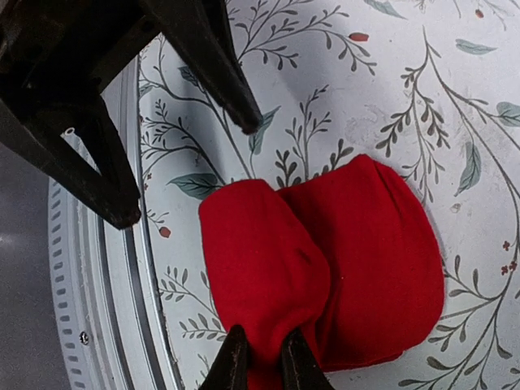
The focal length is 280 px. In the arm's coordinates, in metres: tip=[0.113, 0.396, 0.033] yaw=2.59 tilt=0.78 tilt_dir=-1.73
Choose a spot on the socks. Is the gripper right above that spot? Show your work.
Socks: pixel (357, 244)
Where the gripper would land: (265, 334)
Error right in the picture ≈ 0.034 m
Error up in the picture ≈ 0.033 m
Picture right, in the arm's axes = (cos(yaw), sin(yaw)) = (cos(2.59), sin(2.59)) = (-0.852, 0.524)
Picture up, in the arm's axes = (-sin(yaw), cos(yaw)) = (-0.524, -0.852)
Move = error right · picture right + error up · picture up = 0.034 · (-0.852, 0.524) + 0.033 · (-0.524, -0.852) = (-0.046, -0.010) m
Goal = tip + move = (0.113, 0.396) + (-0.046, -0.010) = (0.067, 0.386) m
Distance to move = √((-0.046)² + (-0.010)²) = 0.047 m
Lined up (within 0.02 m)? 0.047 ≥ 0.02, so no
